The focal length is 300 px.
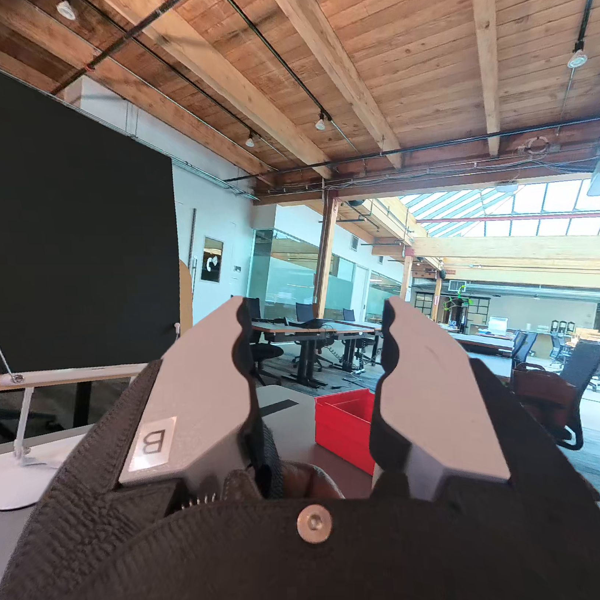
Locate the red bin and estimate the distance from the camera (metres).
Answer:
[341,427], 0.588 metres

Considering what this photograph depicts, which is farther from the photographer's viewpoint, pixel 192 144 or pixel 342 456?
pixel 192 144

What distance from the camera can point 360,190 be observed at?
4.993 m

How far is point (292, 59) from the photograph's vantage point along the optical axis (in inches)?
127.63

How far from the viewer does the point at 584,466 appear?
2.112m

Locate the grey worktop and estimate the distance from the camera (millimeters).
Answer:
[282, 398], 940 millimeters

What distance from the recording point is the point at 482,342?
8.630ft

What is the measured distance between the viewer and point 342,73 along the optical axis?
3019 millimetres

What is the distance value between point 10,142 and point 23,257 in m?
0.170

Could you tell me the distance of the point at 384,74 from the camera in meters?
3.210

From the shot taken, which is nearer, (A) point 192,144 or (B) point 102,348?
(B) point 102,348

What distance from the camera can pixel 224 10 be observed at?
2870 mm

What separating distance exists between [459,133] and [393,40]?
5.367 feet

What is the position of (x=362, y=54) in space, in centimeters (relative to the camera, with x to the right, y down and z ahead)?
(63.0, -234.9, 302.1)

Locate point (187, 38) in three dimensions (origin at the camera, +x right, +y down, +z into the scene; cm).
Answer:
(-103.1, -242.6, 306.0)

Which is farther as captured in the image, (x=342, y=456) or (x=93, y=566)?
(x=342, y=456)

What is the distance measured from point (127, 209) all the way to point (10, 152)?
0.157 m

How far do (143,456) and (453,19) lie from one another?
3600 mm

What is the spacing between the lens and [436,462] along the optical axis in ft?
0.190
